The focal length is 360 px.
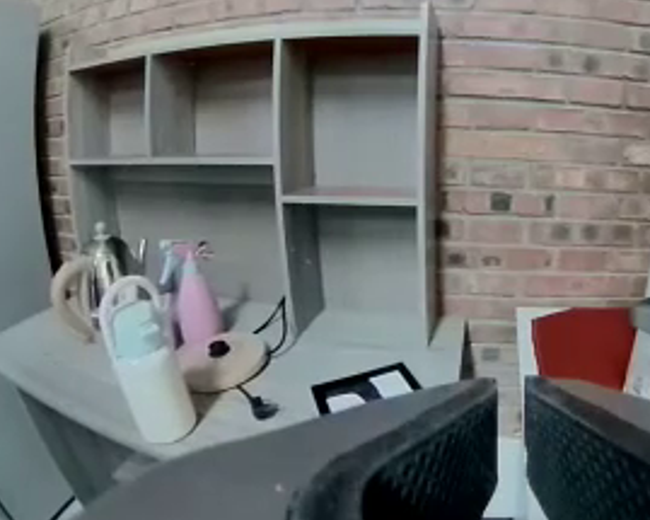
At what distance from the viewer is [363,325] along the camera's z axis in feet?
2.539

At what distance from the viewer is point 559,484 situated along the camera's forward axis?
0.083 m

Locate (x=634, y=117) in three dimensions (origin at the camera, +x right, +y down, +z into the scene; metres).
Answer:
(0.560, -0.272, 0.480)

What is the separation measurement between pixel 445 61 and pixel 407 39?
106 mm

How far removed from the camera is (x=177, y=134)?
83.4cm

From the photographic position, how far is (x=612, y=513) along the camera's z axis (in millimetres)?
58

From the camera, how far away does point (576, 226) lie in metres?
0.598

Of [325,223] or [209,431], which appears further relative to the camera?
[325,223]

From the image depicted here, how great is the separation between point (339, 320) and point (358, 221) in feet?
0.697

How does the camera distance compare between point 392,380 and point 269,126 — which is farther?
point 269,126

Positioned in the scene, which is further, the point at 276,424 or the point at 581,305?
the point at 581,305

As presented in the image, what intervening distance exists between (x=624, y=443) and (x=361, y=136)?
28.20 inches

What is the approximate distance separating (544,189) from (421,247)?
280 mm

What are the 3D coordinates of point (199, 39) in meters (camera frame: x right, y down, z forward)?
(-0.267, -0.392, 0.674)

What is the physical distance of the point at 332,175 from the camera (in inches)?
30.15

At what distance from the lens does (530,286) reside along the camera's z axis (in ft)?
2.224

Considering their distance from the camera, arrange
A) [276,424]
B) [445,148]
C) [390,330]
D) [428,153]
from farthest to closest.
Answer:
[390,330] > [445,148] > [428,153] > [276,424]

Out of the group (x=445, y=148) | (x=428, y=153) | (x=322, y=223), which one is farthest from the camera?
(x=322, y=223)

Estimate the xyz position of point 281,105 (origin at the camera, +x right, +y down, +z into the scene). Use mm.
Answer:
(-87, -259, 637)

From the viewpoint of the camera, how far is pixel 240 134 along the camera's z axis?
828 millimetres

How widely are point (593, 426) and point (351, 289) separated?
2.494ft

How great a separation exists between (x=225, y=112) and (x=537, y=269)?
2.477 ft

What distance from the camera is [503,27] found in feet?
1.782
